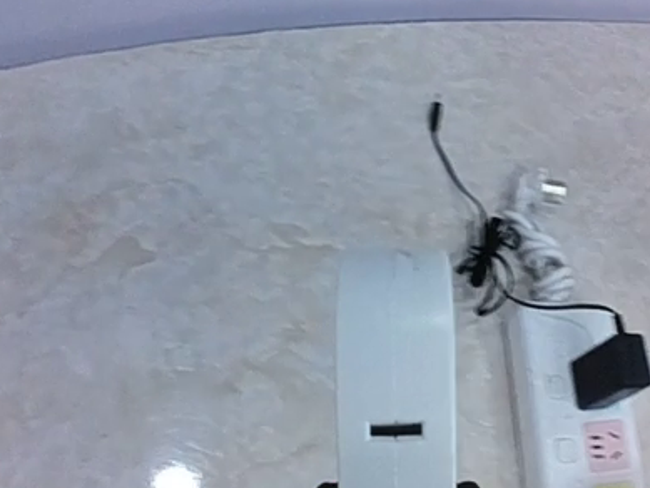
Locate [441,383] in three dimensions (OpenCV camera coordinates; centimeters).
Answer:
(1.6, 1.9, 7.7)

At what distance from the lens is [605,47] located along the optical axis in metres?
0.600

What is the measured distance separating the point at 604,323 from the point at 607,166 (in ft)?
0.629

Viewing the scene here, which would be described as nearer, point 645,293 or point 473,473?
point 473,473

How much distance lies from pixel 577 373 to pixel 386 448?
0.317 metres

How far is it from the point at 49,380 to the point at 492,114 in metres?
0.412

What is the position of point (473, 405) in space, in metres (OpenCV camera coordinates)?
(0.095, 0.106, 0.367)

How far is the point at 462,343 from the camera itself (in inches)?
15.27

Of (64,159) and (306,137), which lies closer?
(64,159)

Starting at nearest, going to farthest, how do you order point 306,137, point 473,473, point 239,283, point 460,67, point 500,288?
point 473,473
point 239,283
point 500,288
point 306,137
point 460,67

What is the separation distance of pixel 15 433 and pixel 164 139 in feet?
0.755

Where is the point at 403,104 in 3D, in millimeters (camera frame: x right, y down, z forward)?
(65, -117, 485)

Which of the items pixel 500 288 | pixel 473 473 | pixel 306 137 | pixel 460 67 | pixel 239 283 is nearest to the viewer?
pixel 473 473

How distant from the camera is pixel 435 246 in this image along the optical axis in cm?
42.0

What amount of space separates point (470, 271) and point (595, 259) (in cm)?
12.6

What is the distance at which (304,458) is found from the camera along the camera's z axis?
332 mm

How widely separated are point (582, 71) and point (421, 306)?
1.907ft

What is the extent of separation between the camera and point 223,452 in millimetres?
326

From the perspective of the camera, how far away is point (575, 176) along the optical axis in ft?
1.596

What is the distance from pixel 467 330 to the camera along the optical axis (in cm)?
39.2

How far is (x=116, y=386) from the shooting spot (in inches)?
13.06

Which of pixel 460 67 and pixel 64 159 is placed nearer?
pixel 64 159

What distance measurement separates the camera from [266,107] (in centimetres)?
45.4
